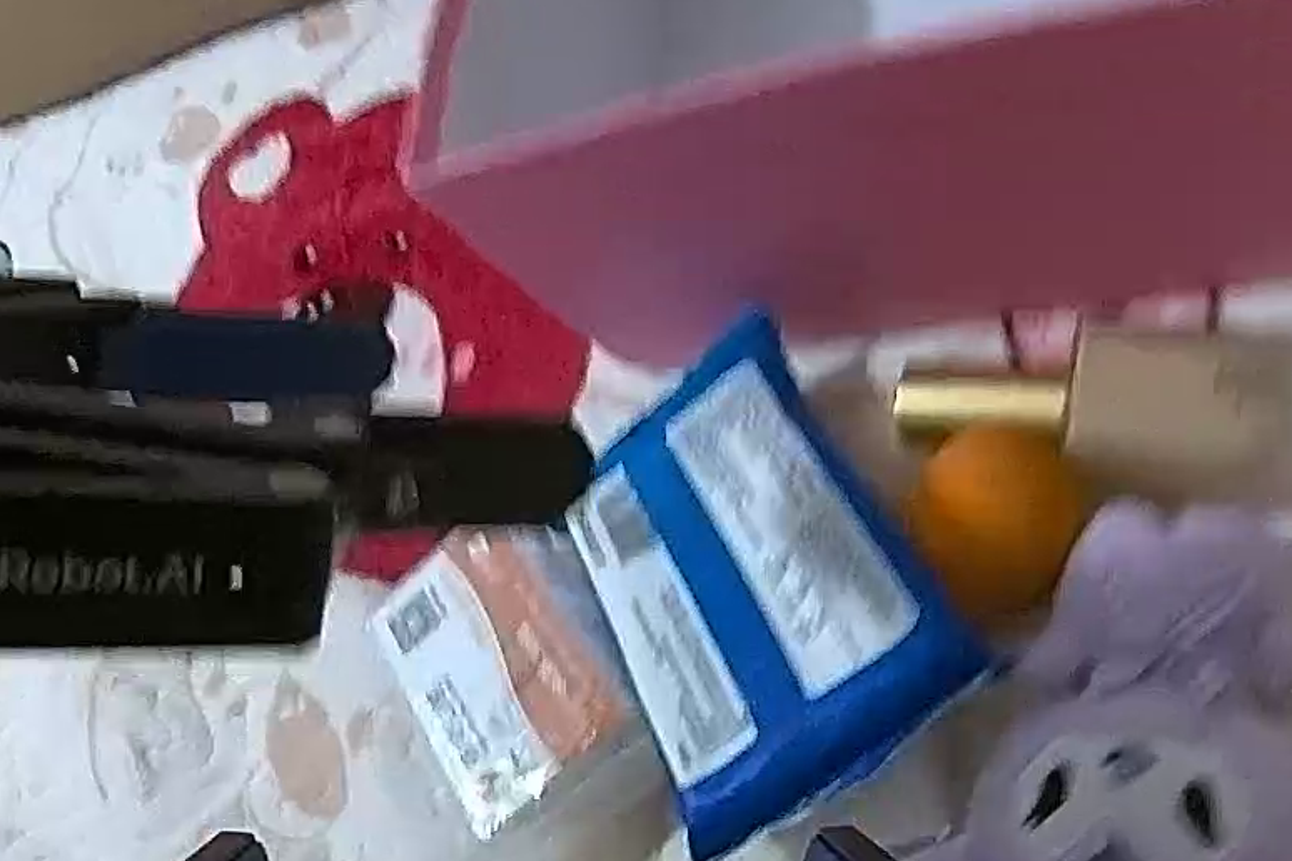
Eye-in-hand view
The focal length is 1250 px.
What's the minimum gripper opening that fits around the blue packet? [centimetres]
=> 7.1 centimeters.
Of the purple plush toy at pixel (1152, 801) and the blue packet, which has the smaller depth?
=> The purple plush toy.
The orange ball is how far from the camera? [centimetres]
=> 26.2 centimeters.
